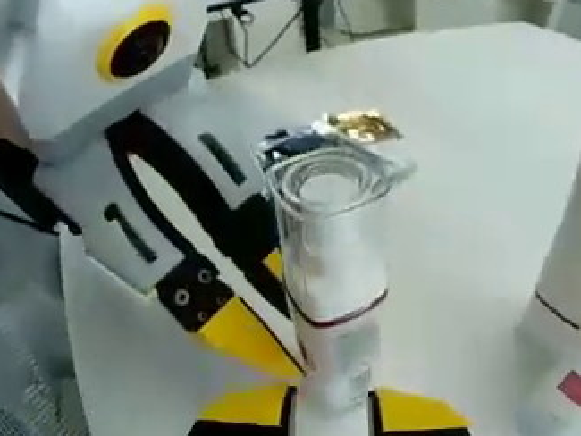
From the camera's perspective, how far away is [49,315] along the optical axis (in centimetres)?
23.1

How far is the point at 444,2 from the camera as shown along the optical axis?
7.926ft

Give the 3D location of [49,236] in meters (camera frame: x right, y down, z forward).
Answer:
(-0.217, 0.017, 0.289)

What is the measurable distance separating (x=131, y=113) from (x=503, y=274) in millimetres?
224

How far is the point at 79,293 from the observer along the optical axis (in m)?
0.241

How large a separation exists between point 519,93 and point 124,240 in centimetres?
51.3

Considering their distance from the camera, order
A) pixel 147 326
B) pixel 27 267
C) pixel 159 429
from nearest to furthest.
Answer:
1. pixel 159 429
2. pixel 147 326
3. pixel 27 267

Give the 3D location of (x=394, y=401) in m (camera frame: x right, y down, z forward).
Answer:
(0.028, 0.053, 0.096)

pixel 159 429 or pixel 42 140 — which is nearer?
pixel 42 140

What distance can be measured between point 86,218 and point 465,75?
21.06 inches

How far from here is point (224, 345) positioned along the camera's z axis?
0.445ft

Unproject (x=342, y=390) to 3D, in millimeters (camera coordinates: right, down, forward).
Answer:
(21, 74, 148)

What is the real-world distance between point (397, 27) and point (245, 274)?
421.8 cm

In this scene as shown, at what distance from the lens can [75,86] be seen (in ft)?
0.311

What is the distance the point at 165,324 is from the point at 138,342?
0.068 ft

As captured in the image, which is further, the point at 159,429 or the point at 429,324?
the point at 429,324

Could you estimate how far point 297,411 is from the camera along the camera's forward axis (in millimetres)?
165

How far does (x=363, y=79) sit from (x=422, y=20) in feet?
9.284

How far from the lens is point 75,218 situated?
12.3cm

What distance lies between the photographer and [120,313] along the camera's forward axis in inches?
8.84

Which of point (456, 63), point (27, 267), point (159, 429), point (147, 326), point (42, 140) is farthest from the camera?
point (456, 63)

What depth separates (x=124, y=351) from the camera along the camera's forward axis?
202 millimetres

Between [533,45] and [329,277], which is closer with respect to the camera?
[329,277]
